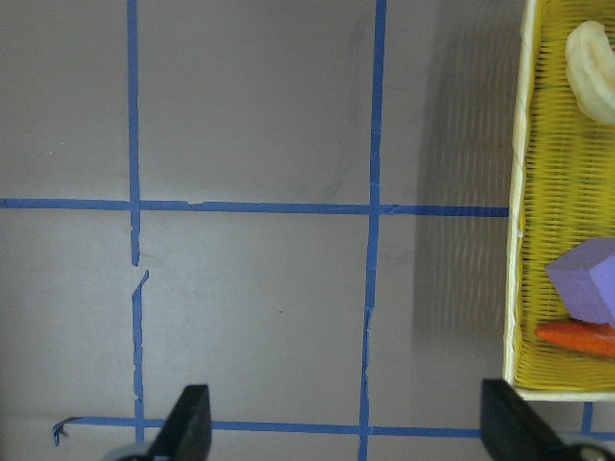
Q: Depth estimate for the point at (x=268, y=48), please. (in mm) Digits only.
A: 433
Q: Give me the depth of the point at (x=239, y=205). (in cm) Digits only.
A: 45.2
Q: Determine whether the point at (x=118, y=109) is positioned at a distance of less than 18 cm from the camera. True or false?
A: false
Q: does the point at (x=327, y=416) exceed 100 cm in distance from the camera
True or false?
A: false
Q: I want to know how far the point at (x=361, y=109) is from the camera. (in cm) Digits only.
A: 43.8
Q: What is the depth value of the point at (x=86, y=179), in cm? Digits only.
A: 45.4
